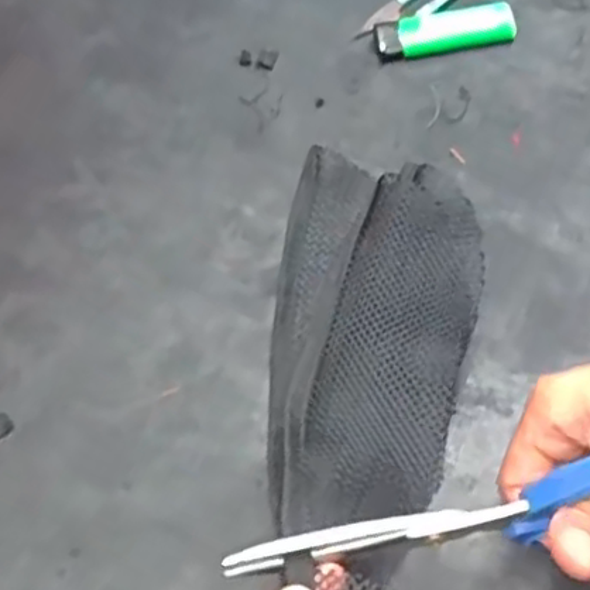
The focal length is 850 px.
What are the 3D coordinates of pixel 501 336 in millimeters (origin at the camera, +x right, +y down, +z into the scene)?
(100, 20, 402)

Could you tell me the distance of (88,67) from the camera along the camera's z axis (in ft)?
1.626

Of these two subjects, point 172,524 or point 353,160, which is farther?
point 353,160

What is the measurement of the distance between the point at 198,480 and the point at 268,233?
0.405 ft

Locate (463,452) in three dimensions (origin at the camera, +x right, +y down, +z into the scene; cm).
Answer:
(7.7, 7.0, 38.3)

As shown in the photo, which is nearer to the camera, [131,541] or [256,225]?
[131,541]

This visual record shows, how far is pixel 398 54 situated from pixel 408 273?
138mm

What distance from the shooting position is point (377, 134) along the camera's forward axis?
0.455 meters

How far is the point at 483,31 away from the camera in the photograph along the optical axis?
0.465 metres

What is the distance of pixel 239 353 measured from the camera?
1.347 ft

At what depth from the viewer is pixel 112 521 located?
387 mm

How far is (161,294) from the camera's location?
16.89 inches

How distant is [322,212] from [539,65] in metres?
0.157

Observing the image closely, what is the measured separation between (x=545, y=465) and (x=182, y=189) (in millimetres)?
234

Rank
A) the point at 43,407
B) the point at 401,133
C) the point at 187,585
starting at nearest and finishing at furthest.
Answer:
the point at 187,585 < the point at 43,407 < the point at 401,133

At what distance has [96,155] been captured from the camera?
465 millimetres

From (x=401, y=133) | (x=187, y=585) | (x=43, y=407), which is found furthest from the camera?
(x=401, y=133)

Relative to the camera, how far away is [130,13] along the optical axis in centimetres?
51.0

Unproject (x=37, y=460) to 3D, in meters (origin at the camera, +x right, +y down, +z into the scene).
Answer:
(-0.111, 0.071, 0.400)

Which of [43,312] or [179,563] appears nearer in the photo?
[179,563]

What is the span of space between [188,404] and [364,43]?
227 mm

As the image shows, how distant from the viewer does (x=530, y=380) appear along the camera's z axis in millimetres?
389

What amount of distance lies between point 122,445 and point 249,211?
0.422 ft
